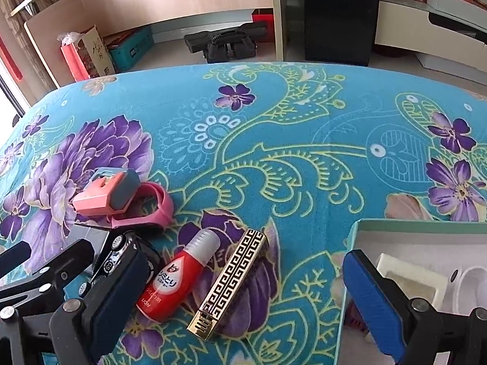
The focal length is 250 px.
Can I get the width of the gold harmonica at pixel x=230, y=284?
Answer: around 1.6 cm
